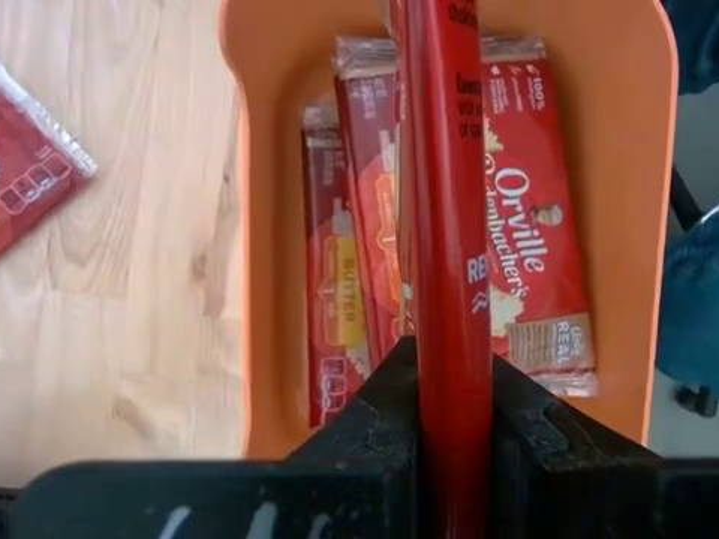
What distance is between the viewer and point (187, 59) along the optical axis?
0.29 m

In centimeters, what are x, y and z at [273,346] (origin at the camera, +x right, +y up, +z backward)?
(-4.6, -4.2, -26.8)

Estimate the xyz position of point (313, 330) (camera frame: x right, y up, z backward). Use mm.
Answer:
(-26, -35, -281)

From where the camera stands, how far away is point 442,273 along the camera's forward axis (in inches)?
2.63

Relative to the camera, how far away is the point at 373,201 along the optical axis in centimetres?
23.7

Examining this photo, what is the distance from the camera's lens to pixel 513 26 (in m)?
0.23

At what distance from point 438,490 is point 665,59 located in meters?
0.21

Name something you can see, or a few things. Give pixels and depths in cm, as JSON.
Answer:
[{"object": "orange basket", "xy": [623, 225], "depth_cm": 22.6}, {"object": "popcorn bag", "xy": [445, 195], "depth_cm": 6.6}]

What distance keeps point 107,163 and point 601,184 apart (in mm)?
278

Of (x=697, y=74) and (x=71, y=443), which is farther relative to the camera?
(x=697, y=74)

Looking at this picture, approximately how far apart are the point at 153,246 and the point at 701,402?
49.40 inches

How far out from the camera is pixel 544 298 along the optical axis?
0.766 feet

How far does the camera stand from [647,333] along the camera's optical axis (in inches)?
8.23

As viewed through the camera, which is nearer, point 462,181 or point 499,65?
point 462,181

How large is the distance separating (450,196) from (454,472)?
3.9cm

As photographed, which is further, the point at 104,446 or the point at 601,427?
the point at 104,446

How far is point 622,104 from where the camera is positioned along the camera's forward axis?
221mm

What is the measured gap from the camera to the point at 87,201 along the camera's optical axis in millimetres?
298
